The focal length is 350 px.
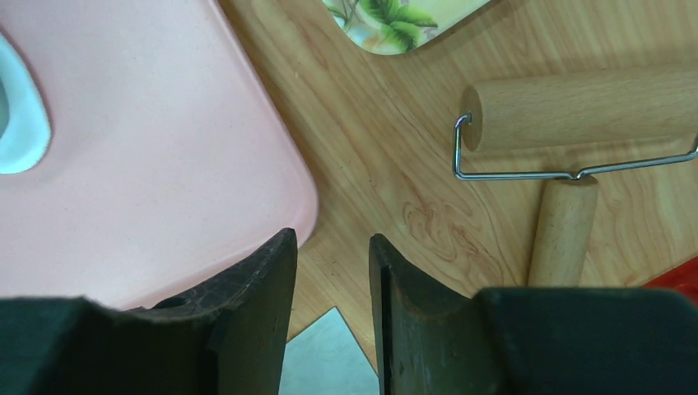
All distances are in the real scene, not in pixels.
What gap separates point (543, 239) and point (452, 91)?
8.9 cm

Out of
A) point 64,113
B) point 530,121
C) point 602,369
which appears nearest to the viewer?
point 602,369

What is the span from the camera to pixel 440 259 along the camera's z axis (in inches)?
7.93

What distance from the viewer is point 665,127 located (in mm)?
146

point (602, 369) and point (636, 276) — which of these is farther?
point (636, 276)

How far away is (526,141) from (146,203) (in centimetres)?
18.5

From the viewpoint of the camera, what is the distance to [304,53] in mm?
157

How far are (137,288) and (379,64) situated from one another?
7.22 inches

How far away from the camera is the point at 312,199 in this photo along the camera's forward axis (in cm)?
18.5

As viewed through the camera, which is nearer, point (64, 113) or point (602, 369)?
point (602, 369)

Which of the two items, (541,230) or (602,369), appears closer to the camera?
(602,369)

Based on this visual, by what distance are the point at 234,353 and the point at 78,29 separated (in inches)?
6.34

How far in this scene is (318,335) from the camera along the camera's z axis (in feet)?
0.725

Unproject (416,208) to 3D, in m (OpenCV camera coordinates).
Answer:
(0.038, 0.007, 0.188)

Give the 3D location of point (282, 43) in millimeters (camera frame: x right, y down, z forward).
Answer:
(-28, -67, 155)

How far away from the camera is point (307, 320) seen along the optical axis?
0.217 metres

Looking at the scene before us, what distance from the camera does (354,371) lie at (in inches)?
9.22

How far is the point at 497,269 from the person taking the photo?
205mm

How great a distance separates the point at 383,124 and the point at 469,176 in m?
0.050

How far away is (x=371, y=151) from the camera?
17.6 cm

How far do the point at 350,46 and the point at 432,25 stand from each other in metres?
0.036

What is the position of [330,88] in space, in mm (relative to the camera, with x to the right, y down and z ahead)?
(-7, -49, 163)

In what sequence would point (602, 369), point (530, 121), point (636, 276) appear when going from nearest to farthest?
point (602, 369) → point (530, 121) → point (636, 276)
